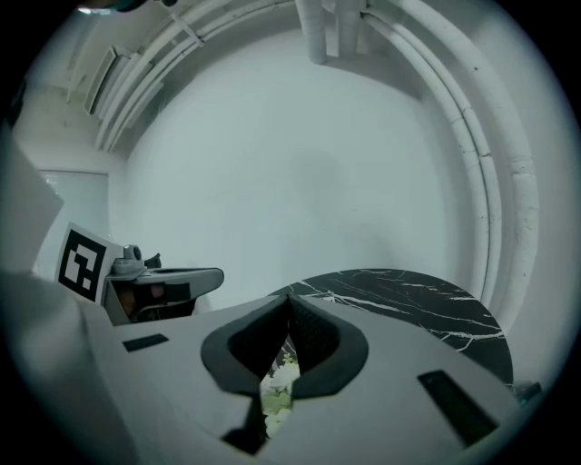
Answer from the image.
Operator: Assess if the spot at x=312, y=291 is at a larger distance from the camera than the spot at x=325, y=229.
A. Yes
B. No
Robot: B. No
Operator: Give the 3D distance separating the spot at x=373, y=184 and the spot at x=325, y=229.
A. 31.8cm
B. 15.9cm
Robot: A. 31.8cm
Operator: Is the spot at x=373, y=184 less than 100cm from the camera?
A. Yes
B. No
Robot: A. Yes
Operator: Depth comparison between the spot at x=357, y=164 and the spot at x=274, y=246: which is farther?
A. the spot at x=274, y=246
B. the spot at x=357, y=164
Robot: A. the spot at x=274, y=246
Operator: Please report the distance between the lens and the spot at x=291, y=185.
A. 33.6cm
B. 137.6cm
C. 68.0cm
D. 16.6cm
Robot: C. 68.0cm
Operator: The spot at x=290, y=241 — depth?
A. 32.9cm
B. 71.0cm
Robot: B. 71.0cm
